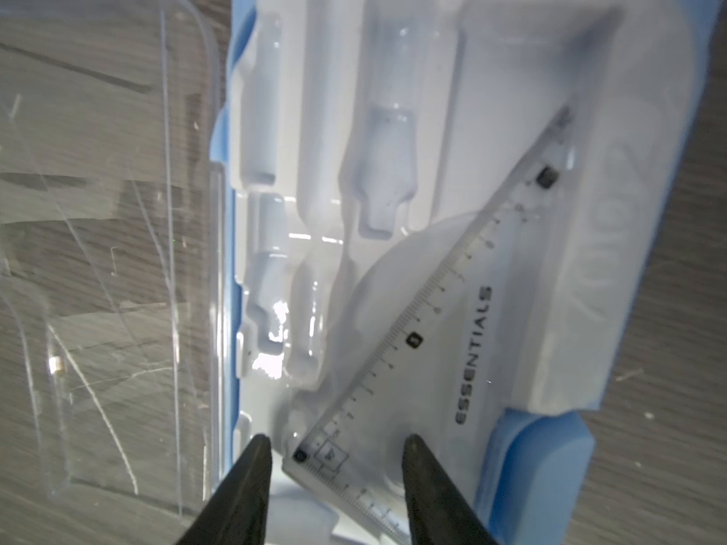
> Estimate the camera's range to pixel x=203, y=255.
About 10.2 cm
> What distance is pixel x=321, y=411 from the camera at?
About 8.8 cm
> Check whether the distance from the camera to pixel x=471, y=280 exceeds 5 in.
No
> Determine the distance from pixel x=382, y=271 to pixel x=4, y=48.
About 14.4 cm
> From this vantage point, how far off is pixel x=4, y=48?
About 9.6 cm
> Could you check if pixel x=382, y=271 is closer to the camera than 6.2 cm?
No
